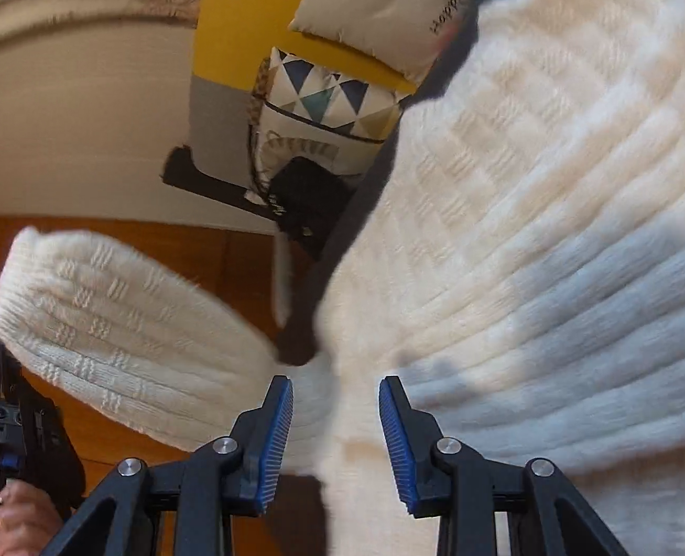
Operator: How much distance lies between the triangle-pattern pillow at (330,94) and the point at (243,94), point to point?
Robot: 10.4 in
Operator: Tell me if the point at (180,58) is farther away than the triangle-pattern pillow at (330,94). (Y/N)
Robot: Y
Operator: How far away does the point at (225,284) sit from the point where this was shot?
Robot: 50.4 in
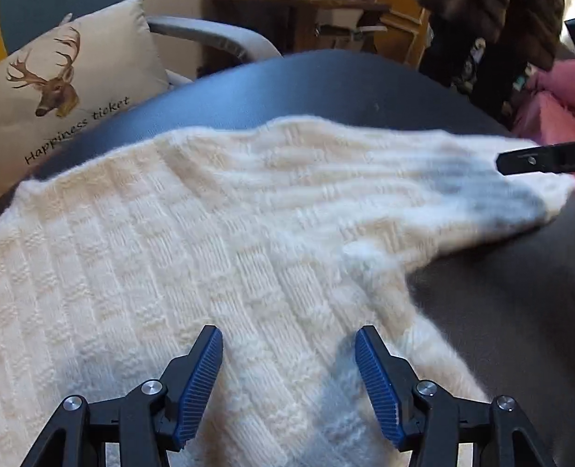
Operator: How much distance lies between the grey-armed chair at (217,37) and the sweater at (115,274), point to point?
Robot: 16.2 in
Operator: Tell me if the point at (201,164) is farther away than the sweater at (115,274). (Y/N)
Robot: Y
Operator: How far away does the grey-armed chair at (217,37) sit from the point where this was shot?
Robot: 14.4 in
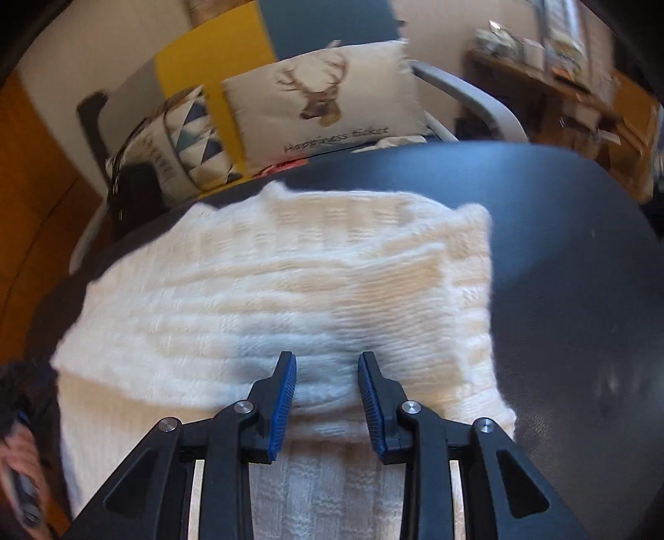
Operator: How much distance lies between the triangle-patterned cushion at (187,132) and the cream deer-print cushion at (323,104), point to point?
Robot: 13.9 in
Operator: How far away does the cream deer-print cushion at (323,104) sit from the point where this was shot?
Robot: 18.6 in
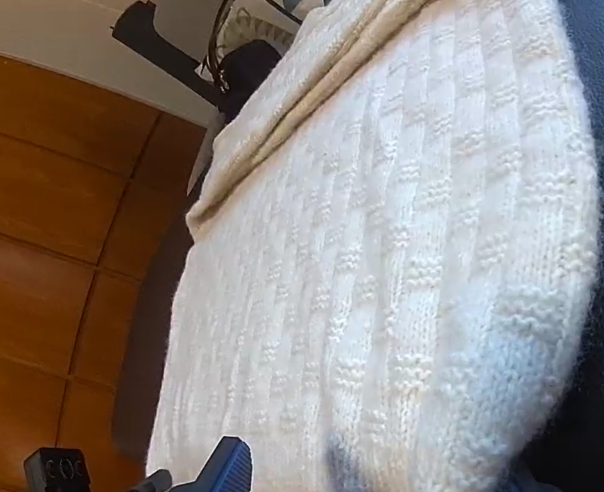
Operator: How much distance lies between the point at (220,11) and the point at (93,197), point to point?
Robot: 30.1 in
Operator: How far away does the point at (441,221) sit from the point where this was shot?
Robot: 6.0 in
